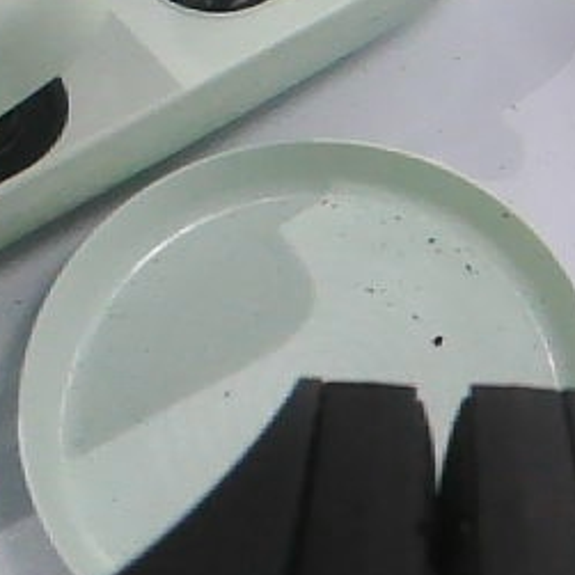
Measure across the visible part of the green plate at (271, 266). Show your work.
Actual size: about 18.1 cm
Edges: (19, 417), (535, 234)
Size in pixels = sqrt((535 - 19)^2 + (417 - 234)^2) = 547 px
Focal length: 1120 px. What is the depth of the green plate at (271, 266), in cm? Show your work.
Depth = focal length * actual size / size in pixels = 1120 * 18.1 / 547 = 37.1 cm
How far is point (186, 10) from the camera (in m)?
0.384
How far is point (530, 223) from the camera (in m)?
0.402
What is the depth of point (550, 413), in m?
0.107
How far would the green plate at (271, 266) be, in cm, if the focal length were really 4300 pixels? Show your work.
Depth = focal length * actual size / size in pixels = 4300 * 18.1 / 547 = 142.3 cm
